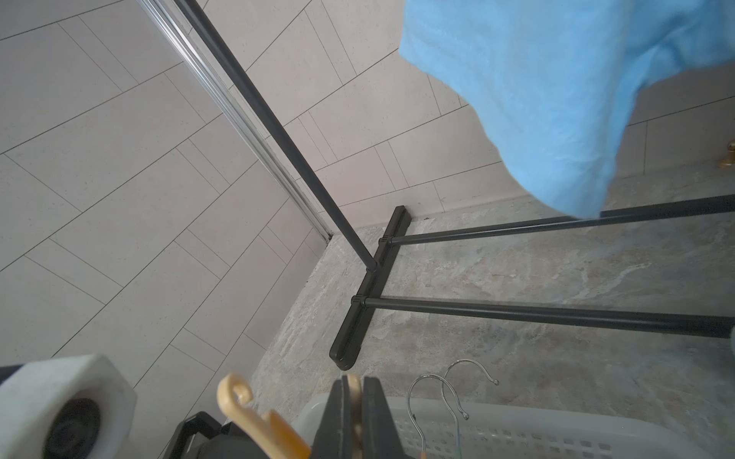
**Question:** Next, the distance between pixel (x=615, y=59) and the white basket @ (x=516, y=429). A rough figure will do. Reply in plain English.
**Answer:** Pixel (x=615, y=59) and the white basket @ (x=516, y=429) sit about 9 inches from each other.

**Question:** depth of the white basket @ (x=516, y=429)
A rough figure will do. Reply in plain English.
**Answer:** Relative to the camera, the white basket @ (x=516, y=429) sits at a depth of 8 inches.

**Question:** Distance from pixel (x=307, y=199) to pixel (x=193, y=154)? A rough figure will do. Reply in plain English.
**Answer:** The distance of pixel (x=193, y=154) from pixel (x=307, y=199) is about 12 inches.

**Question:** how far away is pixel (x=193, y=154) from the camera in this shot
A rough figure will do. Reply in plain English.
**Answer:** Pixel (x=193, y=154) appears at a camera distance of 24 inches.

